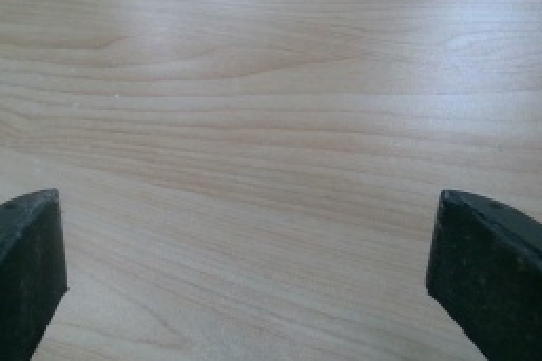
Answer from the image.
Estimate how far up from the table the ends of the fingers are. 0.028 meters
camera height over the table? 0.118 meters
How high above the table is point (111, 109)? 0.000 meters
